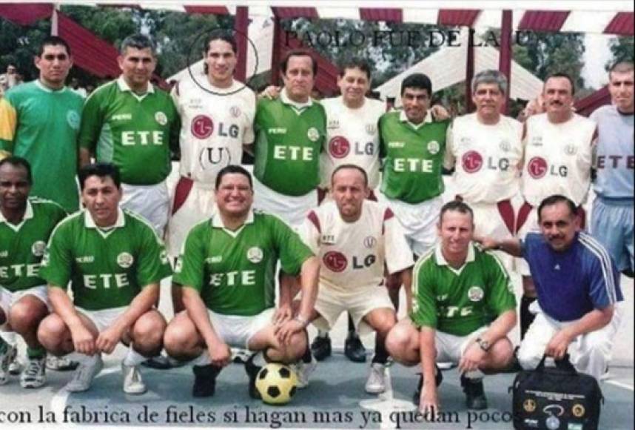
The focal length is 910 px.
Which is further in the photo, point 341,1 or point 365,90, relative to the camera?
point 365,90

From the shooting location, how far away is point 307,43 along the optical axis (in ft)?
10.3

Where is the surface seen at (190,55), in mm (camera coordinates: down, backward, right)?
(-559, -3209, -447)

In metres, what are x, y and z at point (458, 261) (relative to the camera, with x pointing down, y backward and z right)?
(0.14, -2.73, 0.42)

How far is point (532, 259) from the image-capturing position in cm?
274

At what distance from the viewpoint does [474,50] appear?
3.28 metres

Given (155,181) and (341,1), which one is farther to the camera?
(155,181)

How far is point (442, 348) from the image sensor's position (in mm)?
2793

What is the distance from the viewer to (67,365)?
308cm

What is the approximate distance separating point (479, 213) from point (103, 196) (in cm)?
134

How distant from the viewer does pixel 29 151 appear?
308 cm

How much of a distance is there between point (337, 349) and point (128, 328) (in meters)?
0.93

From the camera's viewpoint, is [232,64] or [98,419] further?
[232,64]

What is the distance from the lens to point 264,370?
107 inches

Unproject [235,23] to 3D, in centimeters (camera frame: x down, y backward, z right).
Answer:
(-64, -304, -27)

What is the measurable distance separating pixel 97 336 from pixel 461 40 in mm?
1576

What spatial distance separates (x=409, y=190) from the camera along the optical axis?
3328mm

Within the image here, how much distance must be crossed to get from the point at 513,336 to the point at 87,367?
61.4 inches

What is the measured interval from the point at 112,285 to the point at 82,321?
0.47 feet

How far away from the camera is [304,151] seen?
3.24 meters

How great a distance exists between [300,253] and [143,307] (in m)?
0.51
